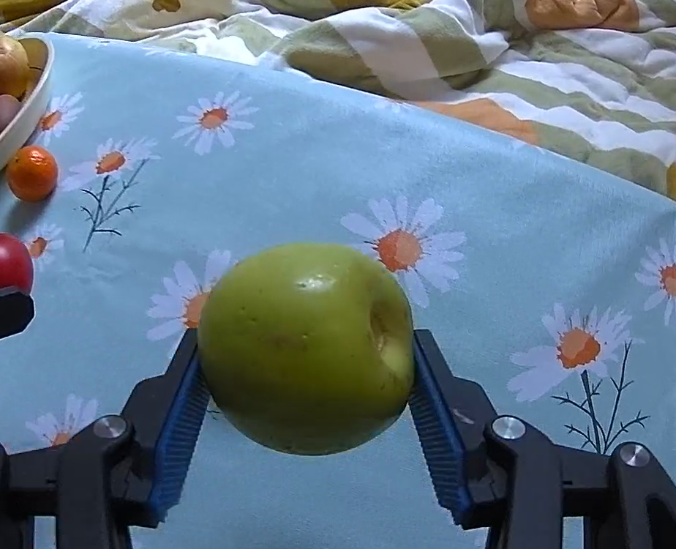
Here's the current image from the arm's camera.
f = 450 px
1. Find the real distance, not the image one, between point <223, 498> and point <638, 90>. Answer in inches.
26.6 inches
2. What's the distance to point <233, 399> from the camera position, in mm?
95 millimeters
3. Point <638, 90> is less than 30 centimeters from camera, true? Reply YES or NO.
NO
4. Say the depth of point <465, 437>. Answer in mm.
79 millimeters
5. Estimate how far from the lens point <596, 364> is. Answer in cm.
18.0 centimeters
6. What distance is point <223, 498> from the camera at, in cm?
17.0 centimeters
